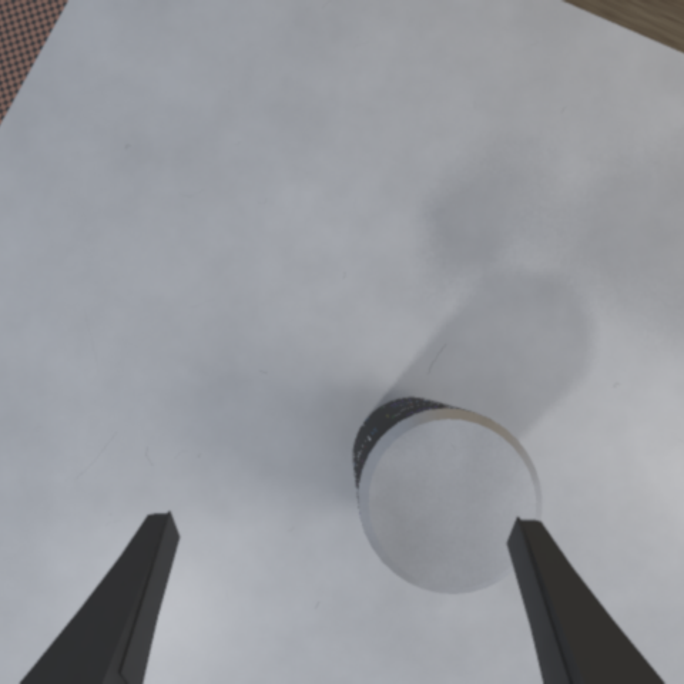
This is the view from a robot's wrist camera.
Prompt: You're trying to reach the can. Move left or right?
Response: Right.

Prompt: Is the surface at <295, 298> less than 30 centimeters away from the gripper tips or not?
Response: Yes.

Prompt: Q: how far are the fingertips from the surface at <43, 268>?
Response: 28.7 centimeters.

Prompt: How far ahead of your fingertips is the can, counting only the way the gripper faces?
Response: 4.6 centimeters.

